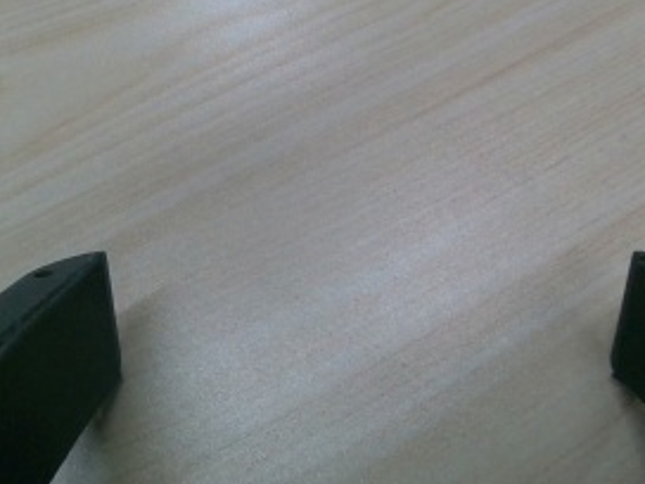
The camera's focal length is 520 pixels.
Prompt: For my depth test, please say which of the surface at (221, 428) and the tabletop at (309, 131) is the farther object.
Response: The tabletop at (309, 131).

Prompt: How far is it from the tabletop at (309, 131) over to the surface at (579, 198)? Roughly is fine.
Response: 63 mm.

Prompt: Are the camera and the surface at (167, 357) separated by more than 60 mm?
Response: Yes.

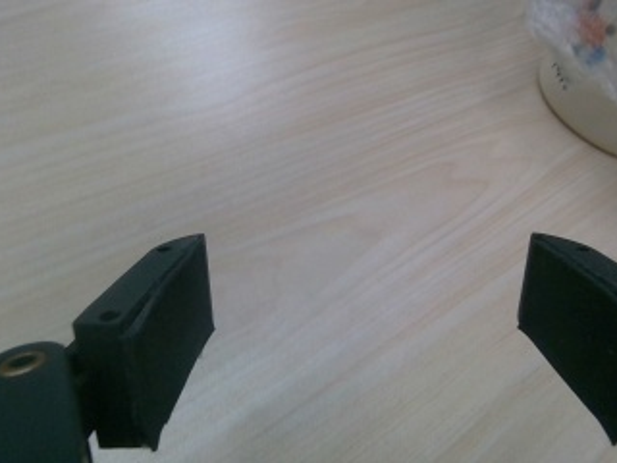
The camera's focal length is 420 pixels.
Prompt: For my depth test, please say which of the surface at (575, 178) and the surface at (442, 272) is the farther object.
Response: The surface at (575, 178).

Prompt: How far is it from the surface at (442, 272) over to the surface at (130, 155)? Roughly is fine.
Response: 176 mm.

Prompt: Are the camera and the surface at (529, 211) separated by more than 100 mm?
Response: Yes.

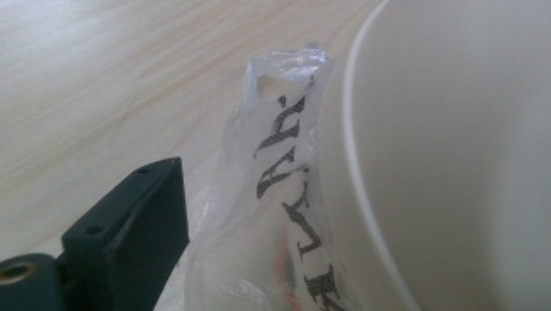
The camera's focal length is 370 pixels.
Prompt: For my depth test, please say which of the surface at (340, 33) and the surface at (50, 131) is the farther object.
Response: The surface at (340, 33).

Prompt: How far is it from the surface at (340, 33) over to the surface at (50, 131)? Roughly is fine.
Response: 218 mm.

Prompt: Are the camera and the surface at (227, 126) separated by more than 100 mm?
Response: Yes.

